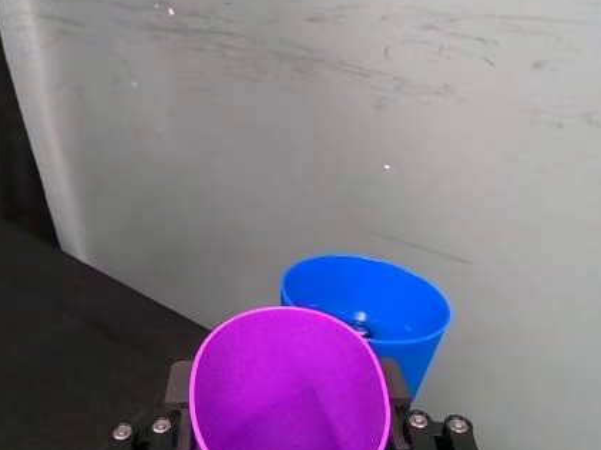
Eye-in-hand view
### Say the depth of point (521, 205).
58.5cm.

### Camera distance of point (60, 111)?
93.2cm.

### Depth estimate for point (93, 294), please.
48.6cm.

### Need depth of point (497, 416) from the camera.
72.3cm.

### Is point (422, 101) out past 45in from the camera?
No.

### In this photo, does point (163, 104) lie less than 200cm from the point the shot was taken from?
Yes.

